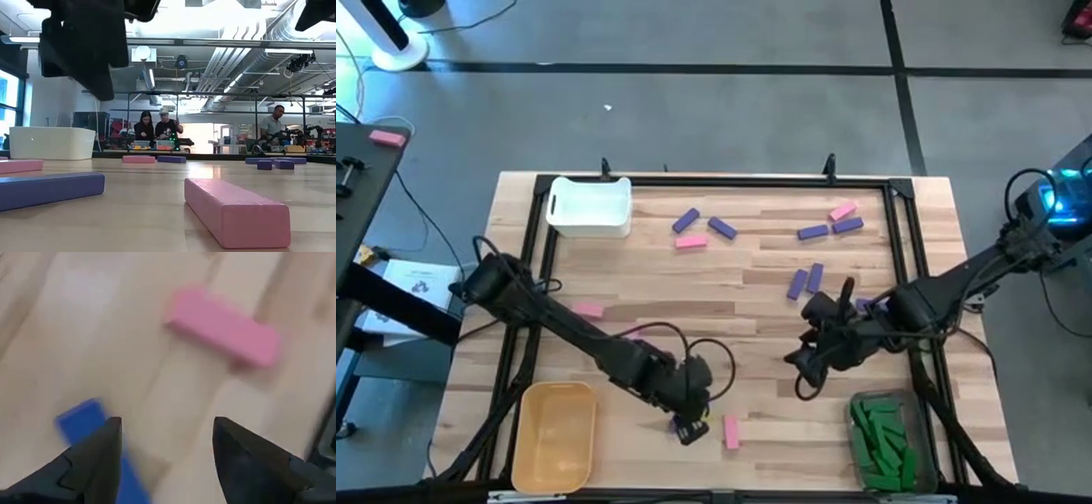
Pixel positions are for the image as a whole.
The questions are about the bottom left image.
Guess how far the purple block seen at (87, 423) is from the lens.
Depth: 158 mm.

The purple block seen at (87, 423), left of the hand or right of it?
Left!

